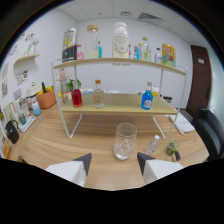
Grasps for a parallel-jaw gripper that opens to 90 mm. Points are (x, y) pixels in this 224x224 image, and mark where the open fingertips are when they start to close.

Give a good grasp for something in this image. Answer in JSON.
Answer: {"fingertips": [[112, 134], [138, 138]]}

